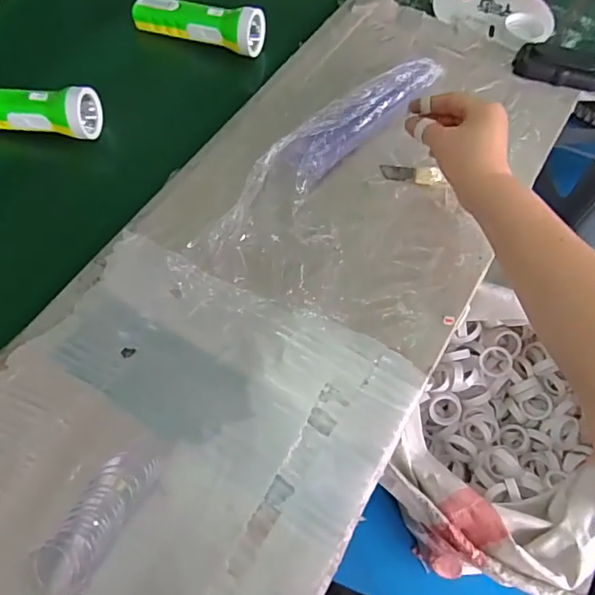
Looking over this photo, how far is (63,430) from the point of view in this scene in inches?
16.02

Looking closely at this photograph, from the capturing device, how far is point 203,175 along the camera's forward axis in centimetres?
53.4

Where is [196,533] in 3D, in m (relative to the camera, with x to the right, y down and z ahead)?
(-0.077, 0.180, 0.373)

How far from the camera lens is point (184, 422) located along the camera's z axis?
41.6 centimetres

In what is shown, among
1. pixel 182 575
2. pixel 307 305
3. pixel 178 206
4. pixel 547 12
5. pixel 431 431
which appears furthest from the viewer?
pixel 431 431

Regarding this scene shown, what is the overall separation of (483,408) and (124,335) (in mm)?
629

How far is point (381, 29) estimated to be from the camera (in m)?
0.634

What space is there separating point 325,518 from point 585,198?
0.955 meters

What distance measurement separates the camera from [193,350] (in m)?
0.451

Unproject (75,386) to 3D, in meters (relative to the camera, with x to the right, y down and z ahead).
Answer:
(-0.190, 0.077, 0.425)

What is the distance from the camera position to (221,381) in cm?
43.8

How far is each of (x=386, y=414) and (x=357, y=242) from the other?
6.90 inches

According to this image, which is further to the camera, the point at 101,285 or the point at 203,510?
the point at 101,285

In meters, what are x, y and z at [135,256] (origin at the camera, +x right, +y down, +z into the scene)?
(-0.158, -0.039, 0.489)

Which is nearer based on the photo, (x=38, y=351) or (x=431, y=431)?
(x=38, y=351)

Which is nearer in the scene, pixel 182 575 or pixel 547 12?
pixel 182 575

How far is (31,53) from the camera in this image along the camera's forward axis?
645 mm

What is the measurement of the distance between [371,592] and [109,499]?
0.804m

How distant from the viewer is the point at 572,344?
0.364m

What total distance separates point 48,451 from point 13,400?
0.181ft

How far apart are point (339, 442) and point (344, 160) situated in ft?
0.984

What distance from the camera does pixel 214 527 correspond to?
37.7 cm

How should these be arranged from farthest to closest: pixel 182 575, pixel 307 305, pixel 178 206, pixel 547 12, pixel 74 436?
pixel 547 12 > pixel 178 206 > pixel 307 305 > pixel 74 436 > pixel 182 575
